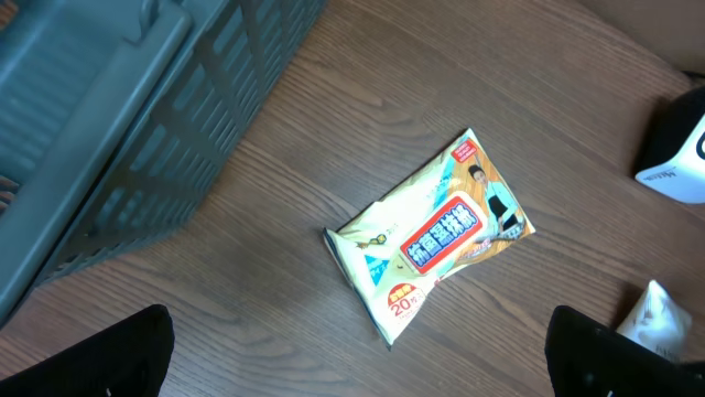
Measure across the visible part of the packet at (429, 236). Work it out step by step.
True span ≈ 19.7 cm
Opposite edges: (355, 289), (504, 184)
Span in pixels = √((504 - 355)² + (289 - 184)²) = 182 px
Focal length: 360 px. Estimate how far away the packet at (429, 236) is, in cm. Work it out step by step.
Distance from the camera = focal length × true span / span in pixels = 360 × 19.7 / 182 = 39.0 cm
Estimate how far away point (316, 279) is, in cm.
38.5
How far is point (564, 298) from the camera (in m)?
0.417
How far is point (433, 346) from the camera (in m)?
0.393
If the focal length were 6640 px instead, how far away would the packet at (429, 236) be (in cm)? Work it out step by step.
Distance from the camera = focal length × true span / span in pixels = 6640 × 19.7 / 182 = 718.7 cm
